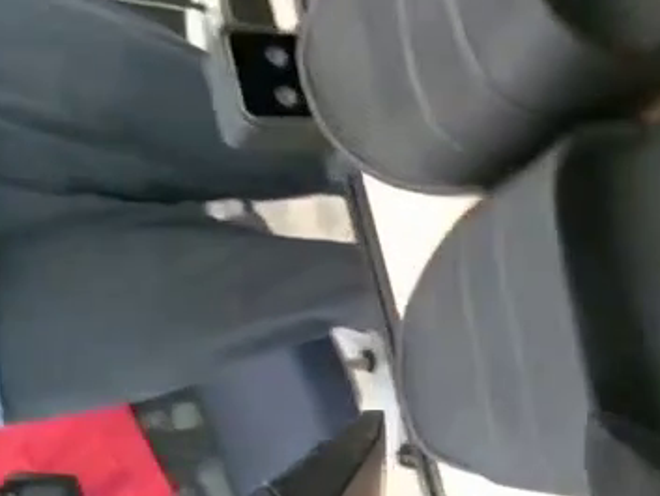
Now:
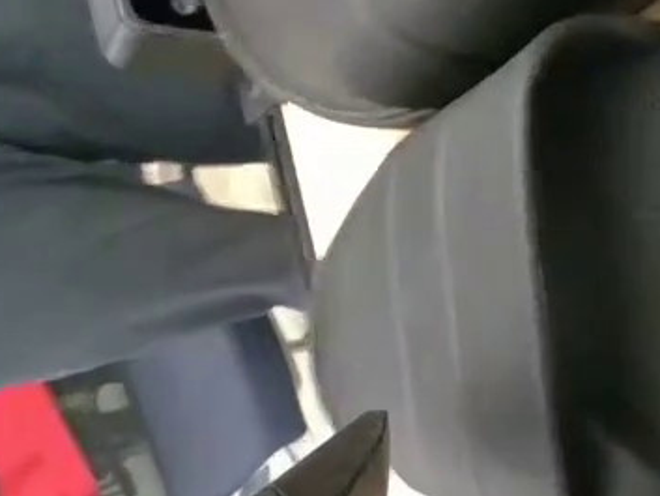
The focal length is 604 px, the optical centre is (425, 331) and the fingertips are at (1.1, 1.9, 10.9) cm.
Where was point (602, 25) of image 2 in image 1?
[610, 133]
